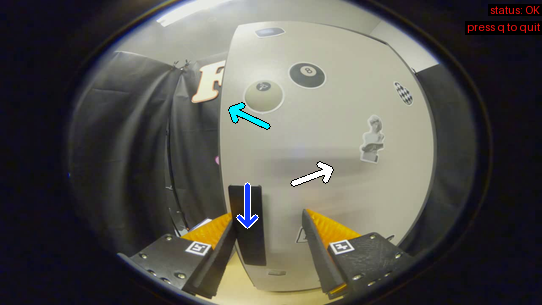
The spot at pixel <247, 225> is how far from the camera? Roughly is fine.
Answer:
4 inches
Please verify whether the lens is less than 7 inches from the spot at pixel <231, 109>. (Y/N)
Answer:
Y
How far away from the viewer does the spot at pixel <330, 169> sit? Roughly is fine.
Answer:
5 inches
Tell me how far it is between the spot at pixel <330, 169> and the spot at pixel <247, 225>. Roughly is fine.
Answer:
4 inches
